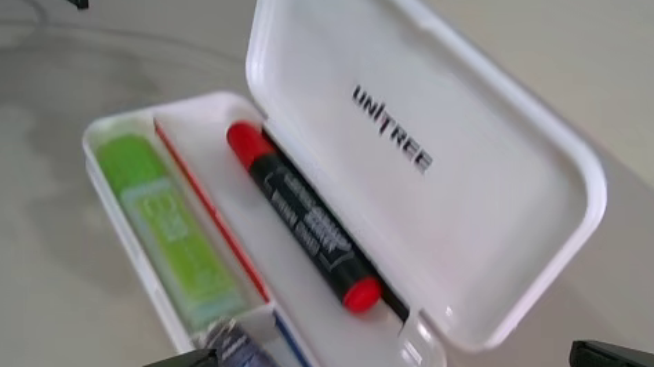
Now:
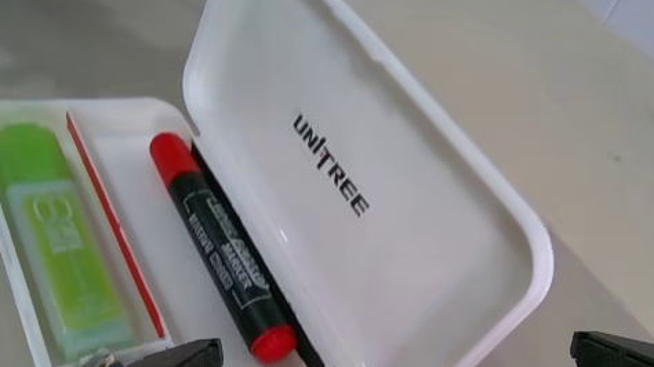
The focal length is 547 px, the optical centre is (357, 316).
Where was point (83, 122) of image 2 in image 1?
[168, 124]
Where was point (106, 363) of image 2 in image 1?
[229, 327]
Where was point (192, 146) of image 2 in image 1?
[262, 130]
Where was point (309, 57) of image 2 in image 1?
[360, 32]
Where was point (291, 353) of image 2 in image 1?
[378, 302]
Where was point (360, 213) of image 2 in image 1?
[424, 168]
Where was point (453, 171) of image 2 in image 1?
[505, 120]
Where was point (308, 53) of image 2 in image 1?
[358, 28]
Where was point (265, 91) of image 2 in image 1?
[323, 69]
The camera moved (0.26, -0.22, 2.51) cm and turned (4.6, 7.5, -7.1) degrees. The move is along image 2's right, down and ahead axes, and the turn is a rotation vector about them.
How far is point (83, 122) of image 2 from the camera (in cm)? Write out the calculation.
In image 1: (168, 124)
Lens distortion: small
Corrected for the turn = (168, 124) rotated by (-4.6, -7.5, 7.1) degrees = (114, 137)
Parallax in x = 114 - 83 = 31 px
Pixels from centre = 114 - 357 = -243 px
Depth = (focal length · move right - pixels from centre · move ahead) / parallax = (547 · 0.26 - (-243) · 2.51) / 31 = (142.22 - (-609.93)) / 31 = 752.15 / 31 = 24.3 cm
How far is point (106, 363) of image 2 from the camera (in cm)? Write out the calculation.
In image 1: (229, 327)
Lens distortion: small
Corrected for the turn = (229, 327) rotated by (-4.6, -7.5, 7.1) degrees = (147, 351)
Parallax in x = 147 - 106 = 41 px
Pixels from centre = 147 - 357 = -210 px
Depth = (focal length · move right - pixels from centre · move ahead) / parallax = (547 · 0.26 - (-210) · 2.51) / 41 = (142.22 - (-527.1)) / 41 = 669.32 / 41 = 16.3 cm
